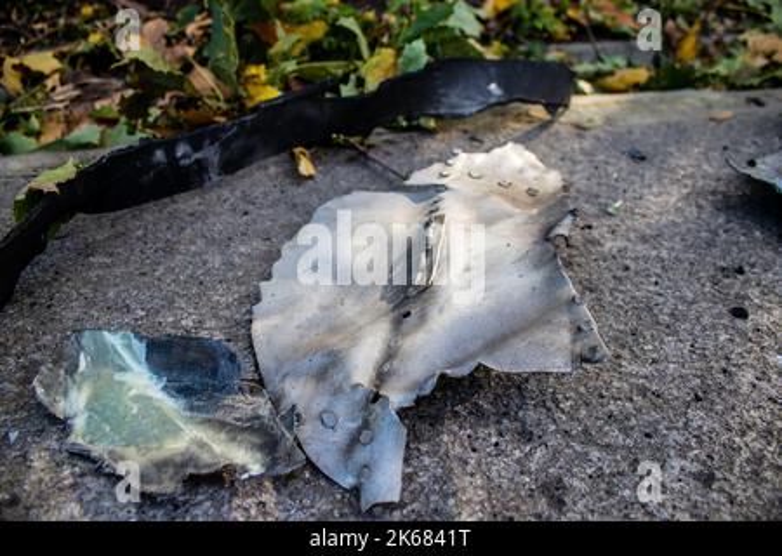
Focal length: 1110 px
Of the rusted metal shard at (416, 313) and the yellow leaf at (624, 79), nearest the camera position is the rusted metal shard.
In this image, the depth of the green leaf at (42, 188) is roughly 89 cm.
